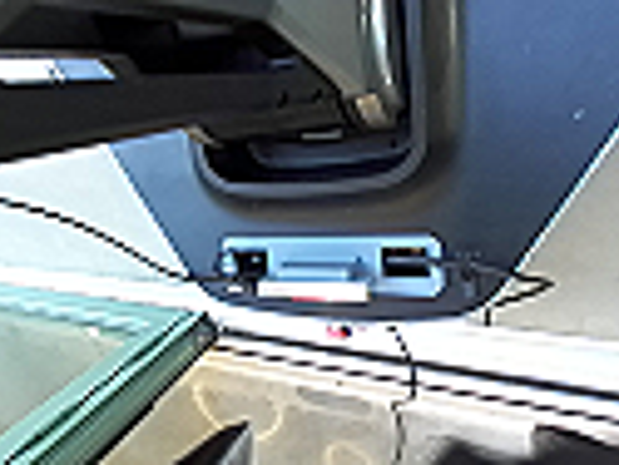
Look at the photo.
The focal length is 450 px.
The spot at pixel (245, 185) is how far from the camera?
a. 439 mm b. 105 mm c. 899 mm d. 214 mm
a.
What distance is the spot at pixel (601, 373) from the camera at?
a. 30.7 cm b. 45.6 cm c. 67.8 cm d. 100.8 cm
c.
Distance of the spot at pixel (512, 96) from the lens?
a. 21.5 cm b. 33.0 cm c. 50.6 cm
b.
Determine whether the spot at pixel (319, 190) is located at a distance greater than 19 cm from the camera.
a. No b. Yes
b.
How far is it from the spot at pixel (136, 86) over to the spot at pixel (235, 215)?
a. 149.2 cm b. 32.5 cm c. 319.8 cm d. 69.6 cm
b.
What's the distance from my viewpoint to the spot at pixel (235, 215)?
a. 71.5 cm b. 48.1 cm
b.
